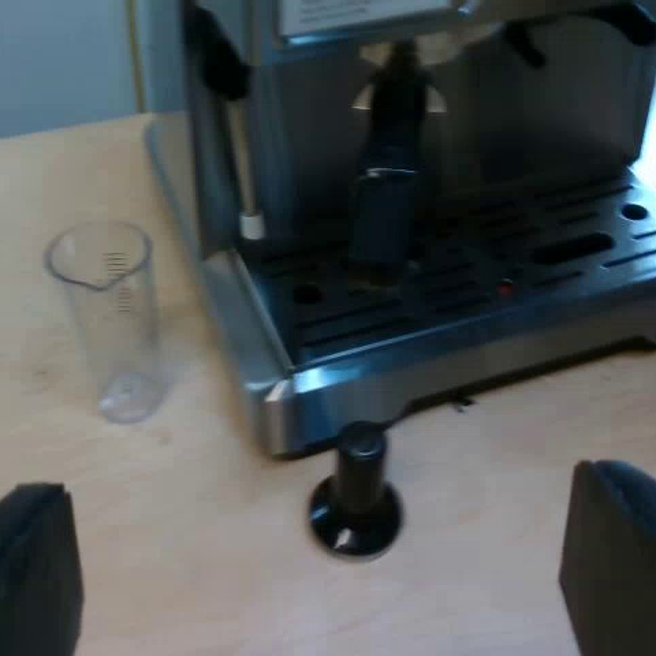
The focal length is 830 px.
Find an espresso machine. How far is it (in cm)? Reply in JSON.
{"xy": [448, 201], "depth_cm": 53.9}
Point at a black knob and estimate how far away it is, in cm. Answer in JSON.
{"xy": [354, 518], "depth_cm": 41.3}
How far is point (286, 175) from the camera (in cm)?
47.3
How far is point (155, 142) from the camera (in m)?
0.601
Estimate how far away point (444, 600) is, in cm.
40.3
